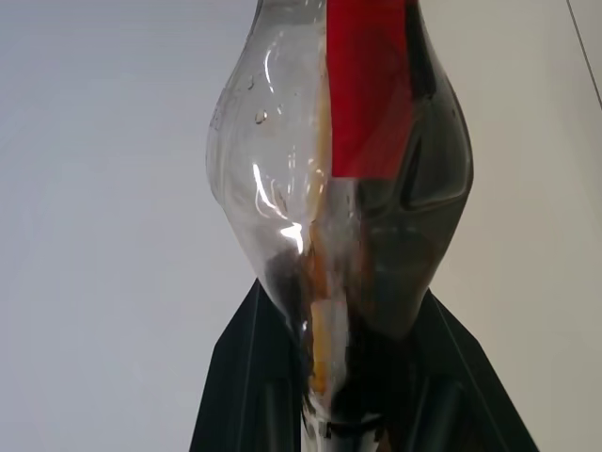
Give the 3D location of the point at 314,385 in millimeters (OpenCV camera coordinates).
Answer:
(3, 28, 67)

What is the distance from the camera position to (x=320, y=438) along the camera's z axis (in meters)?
0.070

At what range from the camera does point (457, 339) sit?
69 mm

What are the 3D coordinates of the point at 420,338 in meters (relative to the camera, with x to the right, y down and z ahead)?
(0.023, 0.021, 0.069)

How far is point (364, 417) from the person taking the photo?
6.9 cm

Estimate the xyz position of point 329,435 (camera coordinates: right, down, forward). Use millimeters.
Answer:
(6, 39, 69)

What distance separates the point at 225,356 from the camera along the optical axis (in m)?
0.065

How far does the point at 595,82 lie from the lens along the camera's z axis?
0.237 meters

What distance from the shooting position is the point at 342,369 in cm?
6.6

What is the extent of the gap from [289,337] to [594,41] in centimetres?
29.6

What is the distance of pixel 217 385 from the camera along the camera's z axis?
0.061 meters

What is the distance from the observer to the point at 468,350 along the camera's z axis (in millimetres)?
68

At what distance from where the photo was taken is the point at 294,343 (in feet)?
0.218
